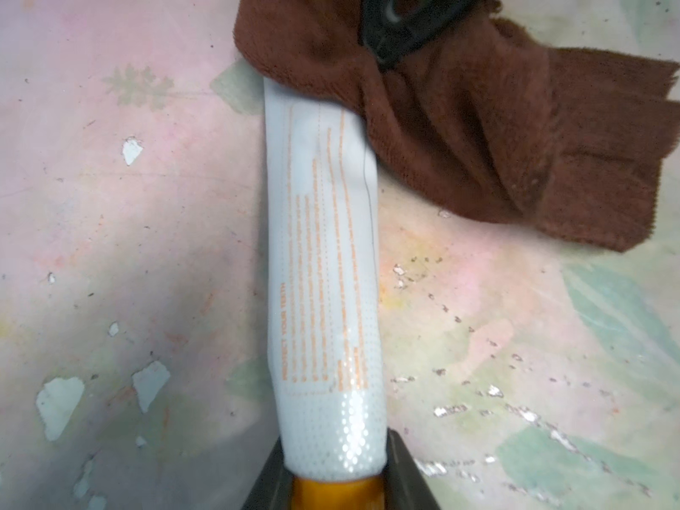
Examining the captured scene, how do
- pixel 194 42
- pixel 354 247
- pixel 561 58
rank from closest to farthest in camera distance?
1. pixel 354 247
2. pixel 561 58
3. pixel 194 42

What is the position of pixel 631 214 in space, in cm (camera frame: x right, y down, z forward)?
(10.4, -1.3, 10.3)

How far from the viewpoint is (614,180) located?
10.3 cm

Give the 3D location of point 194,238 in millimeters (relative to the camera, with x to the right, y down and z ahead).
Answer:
(-59, -6, 115)

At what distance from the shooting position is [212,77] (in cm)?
13.3

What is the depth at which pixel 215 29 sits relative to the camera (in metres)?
0.138

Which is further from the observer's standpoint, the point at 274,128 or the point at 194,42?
the point at 194,42

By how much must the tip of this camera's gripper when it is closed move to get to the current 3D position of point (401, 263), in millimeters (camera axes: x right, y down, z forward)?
(23, -51, 14)

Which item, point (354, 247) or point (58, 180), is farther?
point (58, 180)

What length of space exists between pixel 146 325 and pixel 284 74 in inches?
4.02

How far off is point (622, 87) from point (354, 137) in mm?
106

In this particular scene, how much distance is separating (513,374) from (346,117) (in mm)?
102

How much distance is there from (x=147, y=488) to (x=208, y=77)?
155 mm

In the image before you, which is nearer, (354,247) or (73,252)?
(354,247)

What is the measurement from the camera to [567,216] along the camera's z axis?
102 millimetres

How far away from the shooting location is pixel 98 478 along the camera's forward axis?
95 millimetres

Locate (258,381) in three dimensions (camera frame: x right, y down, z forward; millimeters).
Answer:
(-29, 42, 100)

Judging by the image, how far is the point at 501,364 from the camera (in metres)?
0.098

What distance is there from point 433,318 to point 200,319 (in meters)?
0.087

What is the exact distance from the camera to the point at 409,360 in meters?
0.099

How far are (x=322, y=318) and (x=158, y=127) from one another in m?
0.114

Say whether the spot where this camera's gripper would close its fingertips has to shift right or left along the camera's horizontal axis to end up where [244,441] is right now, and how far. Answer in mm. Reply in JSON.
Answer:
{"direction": "left", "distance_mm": 33}

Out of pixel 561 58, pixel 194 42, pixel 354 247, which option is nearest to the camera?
pixel 354 247

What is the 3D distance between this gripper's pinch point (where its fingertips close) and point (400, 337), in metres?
0.035

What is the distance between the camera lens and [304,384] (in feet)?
0.247

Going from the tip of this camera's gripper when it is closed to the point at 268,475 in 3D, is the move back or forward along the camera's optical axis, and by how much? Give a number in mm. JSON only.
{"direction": "back", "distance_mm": 23}

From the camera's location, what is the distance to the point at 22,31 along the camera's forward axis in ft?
0.476
